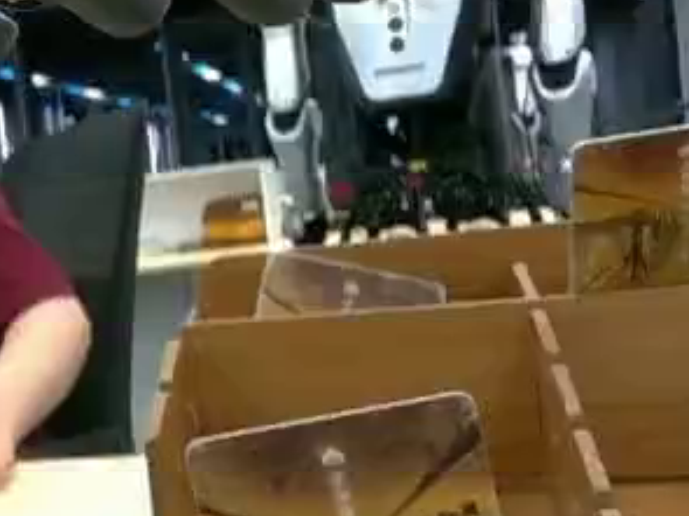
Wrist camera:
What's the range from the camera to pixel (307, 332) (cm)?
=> 28.3
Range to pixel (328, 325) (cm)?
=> 28.3
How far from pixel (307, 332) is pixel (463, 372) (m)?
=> 0.042
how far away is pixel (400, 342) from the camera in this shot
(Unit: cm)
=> 28.3
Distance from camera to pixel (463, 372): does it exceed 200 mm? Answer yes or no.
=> Yes
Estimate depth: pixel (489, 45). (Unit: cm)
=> 213.0
